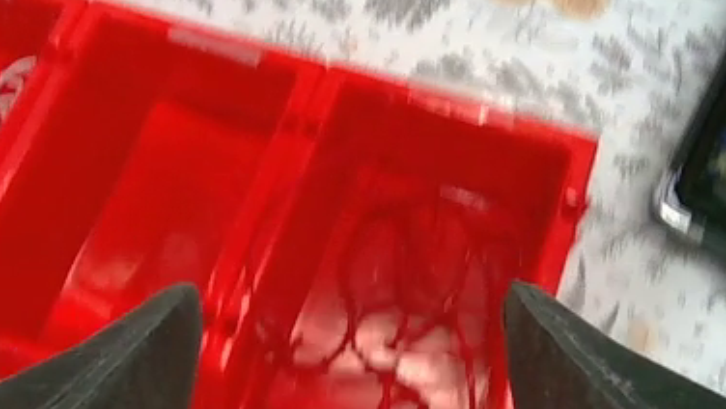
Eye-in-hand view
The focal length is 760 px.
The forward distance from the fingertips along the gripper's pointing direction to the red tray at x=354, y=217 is 6.4 in.
